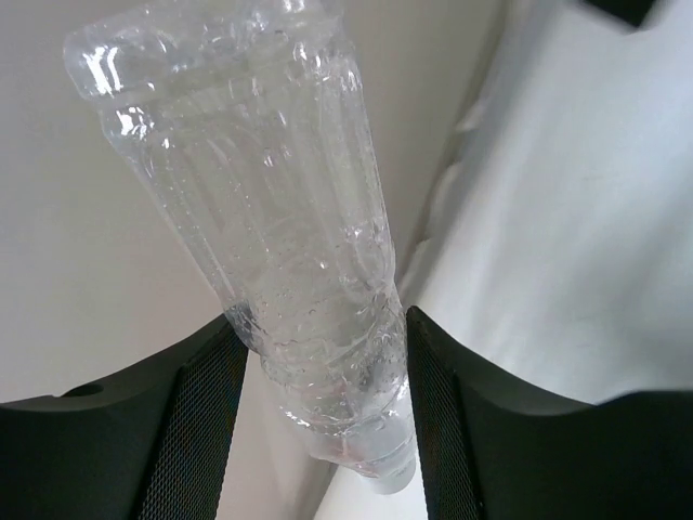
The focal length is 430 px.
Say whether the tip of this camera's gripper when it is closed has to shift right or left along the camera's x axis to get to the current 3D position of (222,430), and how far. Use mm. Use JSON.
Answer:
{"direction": "left", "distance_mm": 27}

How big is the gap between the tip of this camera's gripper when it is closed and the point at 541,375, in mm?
97

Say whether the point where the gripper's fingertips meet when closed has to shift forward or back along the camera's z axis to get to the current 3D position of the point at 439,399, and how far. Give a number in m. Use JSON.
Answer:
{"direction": "back", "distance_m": 0.055}

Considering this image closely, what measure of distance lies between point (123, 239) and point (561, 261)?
21.6 centimetres

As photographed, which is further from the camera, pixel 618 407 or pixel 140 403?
pixel 140 403

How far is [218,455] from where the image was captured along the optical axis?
0.361ft

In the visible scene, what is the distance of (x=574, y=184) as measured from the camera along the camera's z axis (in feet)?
0.508

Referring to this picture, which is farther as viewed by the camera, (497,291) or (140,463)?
(497,291)

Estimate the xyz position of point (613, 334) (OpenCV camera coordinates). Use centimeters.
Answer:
(9.2, 2.3, 14.4)

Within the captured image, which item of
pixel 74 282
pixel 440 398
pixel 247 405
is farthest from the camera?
pixel 247 405

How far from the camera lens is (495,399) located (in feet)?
0.230

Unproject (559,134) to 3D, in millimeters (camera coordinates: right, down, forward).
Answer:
(80, -50, 159)

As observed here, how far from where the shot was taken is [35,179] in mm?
192

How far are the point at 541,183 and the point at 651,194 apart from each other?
4.5cm

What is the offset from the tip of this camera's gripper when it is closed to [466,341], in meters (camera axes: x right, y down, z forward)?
(0.070, 0.024, 0.077)

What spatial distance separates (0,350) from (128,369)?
232mm

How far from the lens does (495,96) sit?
0.620 ft

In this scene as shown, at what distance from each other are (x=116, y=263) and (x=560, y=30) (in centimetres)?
24.1

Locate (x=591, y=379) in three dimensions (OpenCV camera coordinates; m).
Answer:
(0.090, 0.041, 0.154)

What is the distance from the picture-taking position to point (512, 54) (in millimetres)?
176

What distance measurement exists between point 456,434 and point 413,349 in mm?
50

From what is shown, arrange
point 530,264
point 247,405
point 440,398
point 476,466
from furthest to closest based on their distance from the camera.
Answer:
point 247,405, point 530,264, point 440,398, point 476,466

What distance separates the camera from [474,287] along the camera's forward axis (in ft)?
0.705

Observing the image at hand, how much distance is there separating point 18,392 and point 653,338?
360 millimetres

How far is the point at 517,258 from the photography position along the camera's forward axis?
0.608ft

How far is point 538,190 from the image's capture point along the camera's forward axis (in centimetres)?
17.1

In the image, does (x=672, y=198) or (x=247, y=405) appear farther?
(x=247, y=405)
